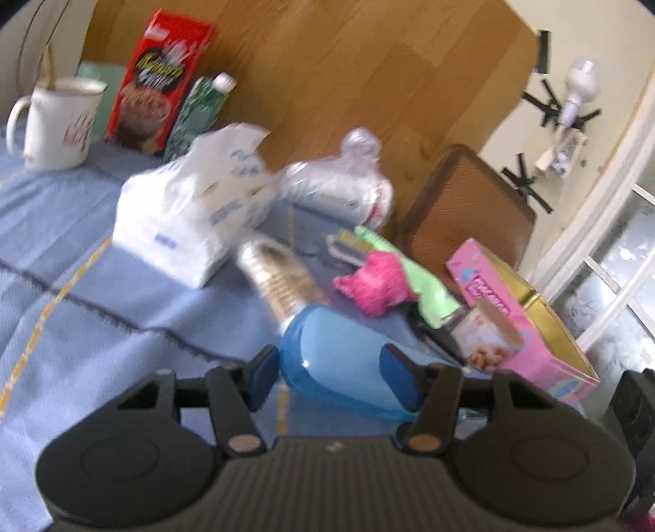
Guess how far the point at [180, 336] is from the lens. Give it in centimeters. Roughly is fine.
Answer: 16cm
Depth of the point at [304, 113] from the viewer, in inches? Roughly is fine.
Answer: 17in
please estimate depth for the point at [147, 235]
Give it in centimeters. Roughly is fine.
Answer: 18cm
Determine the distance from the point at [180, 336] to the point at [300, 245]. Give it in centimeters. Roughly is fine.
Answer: 19cm
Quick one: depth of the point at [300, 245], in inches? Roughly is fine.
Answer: 13in
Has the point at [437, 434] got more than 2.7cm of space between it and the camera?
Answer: yes
